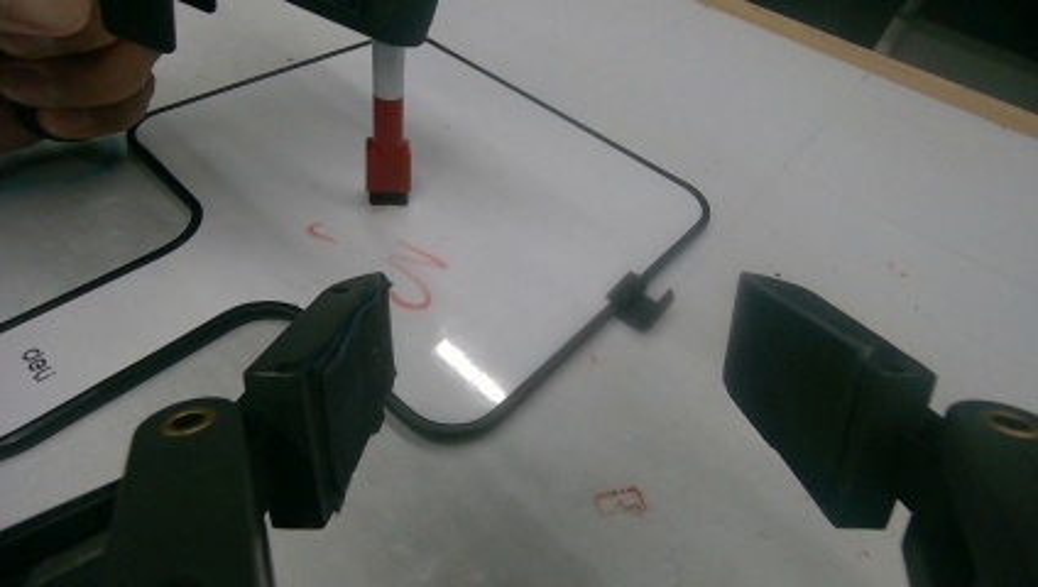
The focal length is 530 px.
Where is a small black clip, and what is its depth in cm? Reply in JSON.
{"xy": [640, 311], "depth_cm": 18.6}
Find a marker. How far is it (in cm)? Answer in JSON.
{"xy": [388, 143], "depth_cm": 18.7}
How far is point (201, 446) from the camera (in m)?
0.062
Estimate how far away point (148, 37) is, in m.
0.145
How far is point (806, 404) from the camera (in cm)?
7.8
